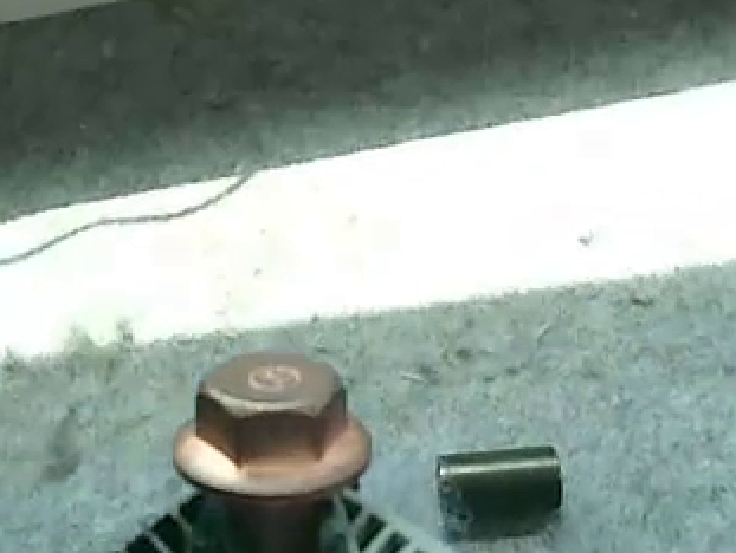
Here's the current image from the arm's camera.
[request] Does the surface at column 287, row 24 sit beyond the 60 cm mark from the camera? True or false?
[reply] False
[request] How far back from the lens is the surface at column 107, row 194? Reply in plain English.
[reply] Measured from the camera, the surface at column 107, row 194 is 40.7 cm away.
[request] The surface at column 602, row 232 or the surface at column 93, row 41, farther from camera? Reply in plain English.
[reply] As for the surface at column 602, row 232 and the surface at column 93, row 41, the farther away is the surface at column 93, row 41.
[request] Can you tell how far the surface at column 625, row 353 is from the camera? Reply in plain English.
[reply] From where the picture was taken, the surface at column 625, row 353 is about 34.2 cm away.
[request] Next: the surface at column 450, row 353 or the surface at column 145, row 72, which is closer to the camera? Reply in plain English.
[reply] In the depth comparison of the surface at column 450, row 353 and the surface at column 145, row 72, the closer one is the surface at column 450, row 353.
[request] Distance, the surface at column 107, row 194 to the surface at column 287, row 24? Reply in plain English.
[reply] Between the surface at column 107, row 194 and the surface at column 287, row 24, the distance is 11.2 cm.
